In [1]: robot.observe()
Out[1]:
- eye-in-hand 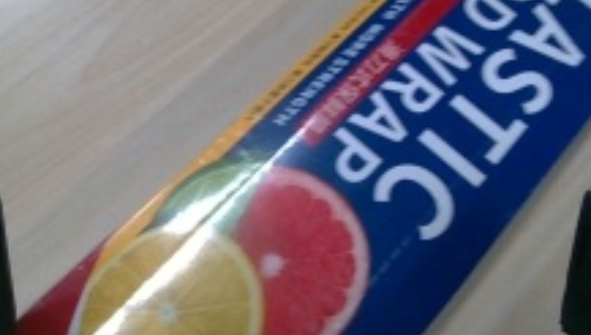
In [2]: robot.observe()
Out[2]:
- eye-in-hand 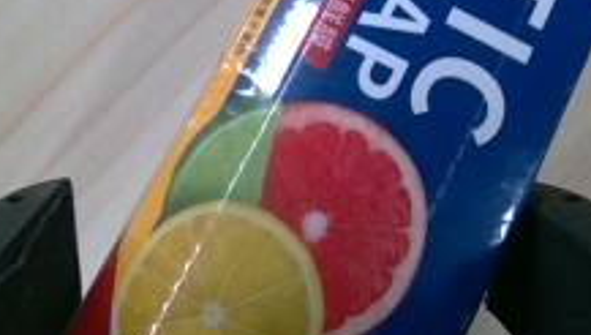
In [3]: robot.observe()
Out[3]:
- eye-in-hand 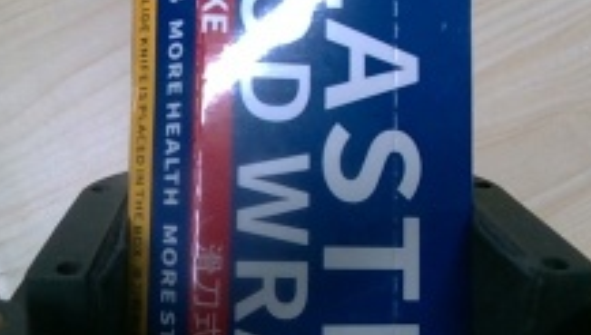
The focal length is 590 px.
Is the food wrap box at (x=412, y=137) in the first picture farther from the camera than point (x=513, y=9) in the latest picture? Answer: no
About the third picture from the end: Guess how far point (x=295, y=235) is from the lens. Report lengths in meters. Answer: roughly 0.102 m
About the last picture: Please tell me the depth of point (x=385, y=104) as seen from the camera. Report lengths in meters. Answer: roughly 0.088 m
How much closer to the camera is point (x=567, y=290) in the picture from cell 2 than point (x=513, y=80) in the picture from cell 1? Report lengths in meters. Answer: 0.043 m
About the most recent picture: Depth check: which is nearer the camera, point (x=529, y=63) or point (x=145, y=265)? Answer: point (x=145, y=265)
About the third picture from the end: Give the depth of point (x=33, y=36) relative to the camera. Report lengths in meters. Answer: roughly 0.175 m
